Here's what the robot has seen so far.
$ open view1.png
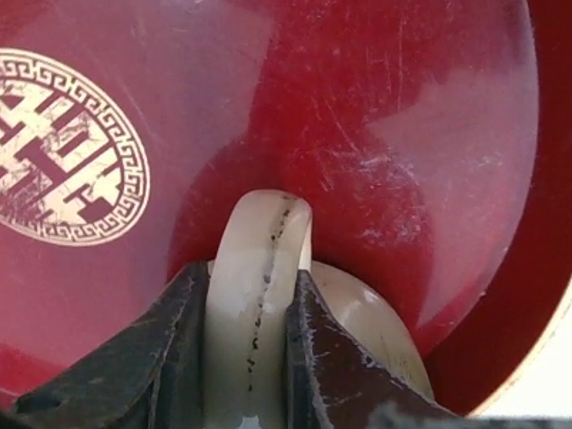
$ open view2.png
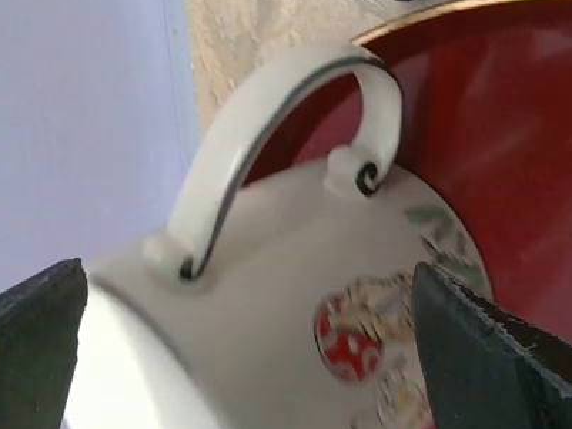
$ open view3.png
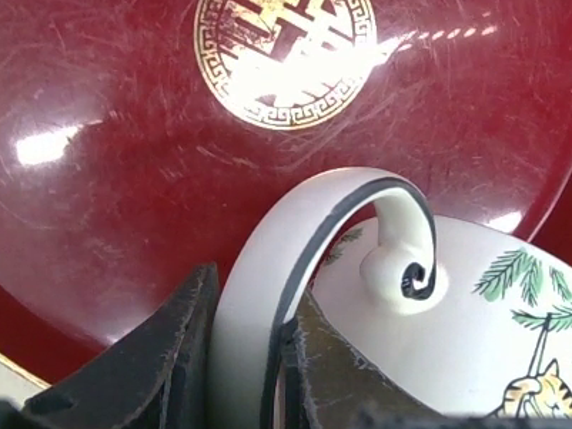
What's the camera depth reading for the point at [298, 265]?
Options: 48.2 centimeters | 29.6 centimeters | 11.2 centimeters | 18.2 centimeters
11.2 centimeters
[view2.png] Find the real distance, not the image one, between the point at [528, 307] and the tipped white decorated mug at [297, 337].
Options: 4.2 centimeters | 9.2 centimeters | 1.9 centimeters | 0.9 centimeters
9.2 centimeters
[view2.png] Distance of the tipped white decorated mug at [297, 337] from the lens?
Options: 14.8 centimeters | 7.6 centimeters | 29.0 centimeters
14.8 centimeters
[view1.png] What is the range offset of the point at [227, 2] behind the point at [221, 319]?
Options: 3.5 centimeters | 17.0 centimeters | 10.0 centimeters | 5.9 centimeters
3.5 centimeters
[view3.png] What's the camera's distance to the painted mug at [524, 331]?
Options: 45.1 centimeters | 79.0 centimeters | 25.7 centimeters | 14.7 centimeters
14.7 centimeters
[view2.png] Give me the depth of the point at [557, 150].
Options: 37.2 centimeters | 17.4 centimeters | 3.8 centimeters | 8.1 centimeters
17.4 centimeters
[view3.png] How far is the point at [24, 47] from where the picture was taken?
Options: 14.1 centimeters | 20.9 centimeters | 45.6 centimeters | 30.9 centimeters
20.9 centimeters
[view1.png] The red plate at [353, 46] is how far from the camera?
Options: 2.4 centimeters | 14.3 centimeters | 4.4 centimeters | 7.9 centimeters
14.3 centimeters
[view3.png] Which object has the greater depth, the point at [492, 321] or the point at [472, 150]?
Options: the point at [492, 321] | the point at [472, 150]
the point at [472, 150]
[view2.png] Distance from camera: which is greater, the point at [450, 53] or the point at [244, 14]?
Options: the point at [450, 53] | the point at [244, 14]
the point at [244, 14]
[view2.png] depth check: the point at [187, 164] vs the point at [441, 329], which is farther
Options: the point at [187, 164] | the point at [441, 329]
the point at [187, 164]
